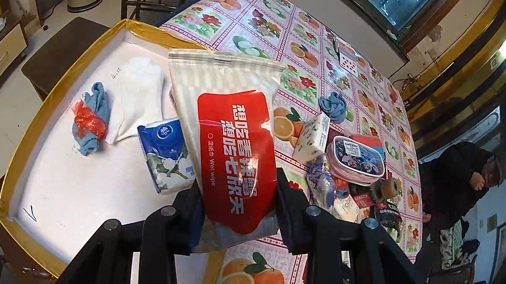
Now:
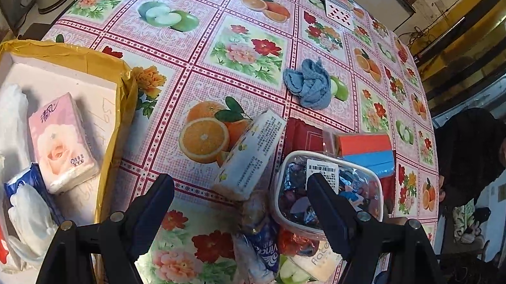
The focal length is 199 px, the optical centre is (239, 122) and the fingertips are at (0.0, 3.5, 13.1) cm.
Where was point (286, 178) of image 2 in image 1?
[336, 146]
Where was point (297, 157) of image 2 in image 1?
[337, 138]
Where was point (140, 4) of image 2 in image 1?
[232, 35]
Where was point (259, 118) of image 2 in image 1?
[318, 116]
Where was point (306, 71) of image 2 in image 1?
[333, 98]
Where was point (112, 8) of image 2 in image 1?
[214, 32]
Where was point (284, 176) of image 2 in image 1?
[335, 145]
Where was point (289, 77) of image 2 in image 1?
[322, 102]
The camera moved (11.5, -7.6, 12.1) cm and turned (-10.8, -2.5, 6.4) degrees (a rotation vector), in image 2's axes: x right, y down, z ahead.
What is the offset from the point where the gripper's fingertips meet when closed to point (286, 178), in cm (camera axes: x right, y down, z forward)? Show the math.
In image 1: (336, 146)
Lens distortion: small
With the camera's turn undone = (336, 146) rotated by (10.8, 2.5, -6.4) degrees = (347, 97)
Parallax in y = 97 − 178 = -81 px
Pixels from centre = 97 − 122 = -25 px
Depth = (focal length × move down − pixels from centre × move ahead) ÷ parallax = (199 × (-7.6) − (-25) × 12.1) ÷ (-81) = (-1512.4 − (-302.5)) ÷ (-81) = -1209.9 ÷ (-81) = 14.9 cm
Right of the camera ≈ 3.6 cm
Down from the camera ≈ 4.4 cm
Offset = (right, down, depth) − fingertips = (3.6, 4.4, 14.9) − (0.0, 3.5, 13.1) = (3.6, 0.9, 1.8) cm
Would the fingertips close on that exact spot? maybe
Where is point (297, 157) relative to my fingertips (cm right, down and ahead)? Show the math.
In image 1: (337, 138)
Lens distortion: small
With the camera's turn undone = (337, 138) rotated by (10.8, 2.5, -6.4) degrees = (348, 88)
Parallax in y = 88 − 157 = -69 px
Pixels from centre = 88 − 122 = -34 px
Depth = (focal length × move down − pixels from centre × move ahead) ÷ parallax = (199 × (-7.6) − (-34) × 12.1) ÷ (-69) = (-1512.4 − (-411.4)) ÷ (-69) = -1101 ÷ (-69) = 16.0 cm
Right of the camera ≈ 4.8 cm
Down from the camera ≈ 2.9 cm
Offset = (right, down, depth) − fingertips = (4.8, 2.9, 16.0) − (0.0, 3.5, 13.1) = (4.8, -0.6, 2.9) cm
Would the fingertips close on that exact spot? no
